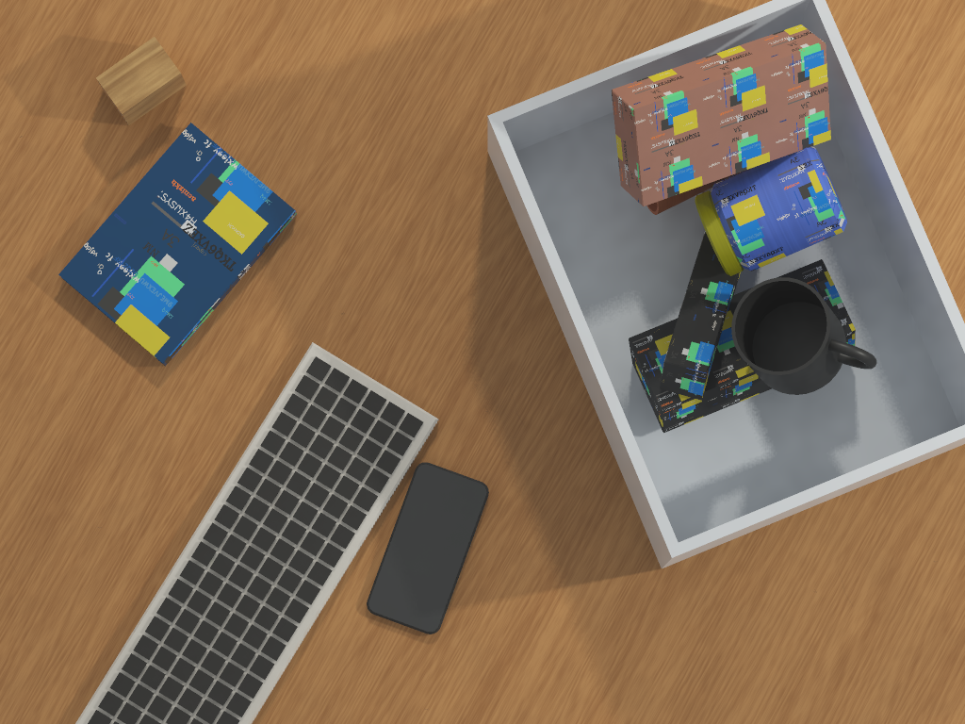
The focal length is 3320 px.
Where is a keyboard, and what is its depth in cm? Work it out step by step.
Position in the image: (266, 551)
Endpoints: (194, 532), (320, 610)
Size in pixels = √((320 - 194)² + (610 - 532)²) = 148 px
Actual size ≈ 13.0 cm
Distance = focal length · actual size / size in pixels = 3320 · 13.0 / 148 = 291.6 cm
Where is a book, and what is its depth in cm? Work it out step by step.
Position in the image: (178, 244)
Endpoints: (112, 320), (244, 167)
Size in pixels = √((244 - 112)² + (320 - 167)²) = 202 px
Actual size ≈ 17.7 cm
Distance = focal length · actual size / size in pixels = 3320 · 17.7 / 202 = 290.9 cm
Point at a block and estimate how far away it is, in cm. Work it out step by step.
Position in the image: (141, 81)
Endpoints: (112, 101), (171, 60)
Size in pixels = √((171 - 112)² + (101 - 60)²) = 72 px
Actual size ≈ 6.3 cm
Distance = focal length · actual size / size in pixels = 3320 · 6.3 / 72 = 290.5 cm
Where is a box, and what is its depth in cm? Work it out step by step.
Position in the image: (722, 114)
Endpoints: (617, 151), (826, 79)
Size in pixels = √((826 - 617)² + (151 - 79)²) = 221 px
Actual size ≈ 18.7 cm
Distance = focal length · actual size / size in pixels = 3320 · 18.7 / 221 = 280.9 cm
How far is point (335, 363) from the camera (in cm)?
291.5
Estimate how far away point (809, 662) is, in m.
2.897
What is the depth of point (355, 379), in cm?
291.3
